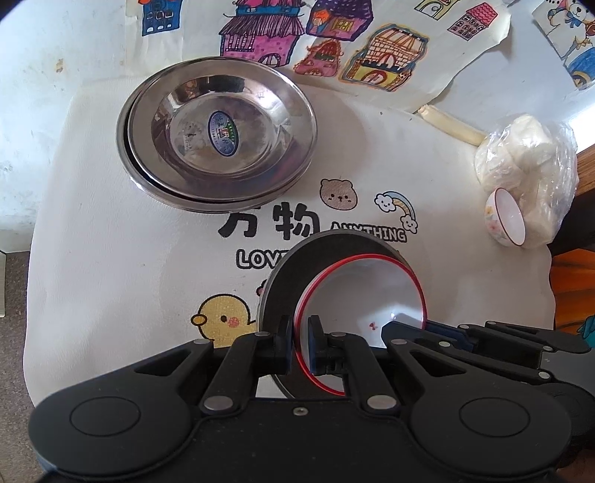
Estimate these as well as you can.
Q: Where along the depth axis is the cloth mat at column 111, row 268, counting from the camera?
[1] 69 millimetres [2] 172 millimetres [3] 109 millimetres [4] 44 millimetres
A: [2]
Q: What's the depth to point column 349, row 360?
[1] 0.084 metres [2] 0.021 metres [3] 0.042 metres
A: [1]
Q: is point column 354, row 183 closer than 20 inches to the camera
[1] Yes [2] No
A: [1]
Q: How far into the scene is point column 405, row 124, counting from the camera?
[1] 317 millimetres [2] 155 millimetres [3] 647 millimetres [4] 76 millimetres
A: [1]
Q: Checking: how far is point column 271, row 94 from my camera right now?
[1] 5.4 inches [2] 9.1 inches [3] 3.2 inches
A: [2]
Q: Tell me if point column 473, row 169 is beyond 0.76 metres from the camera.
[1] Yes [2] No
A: [2]
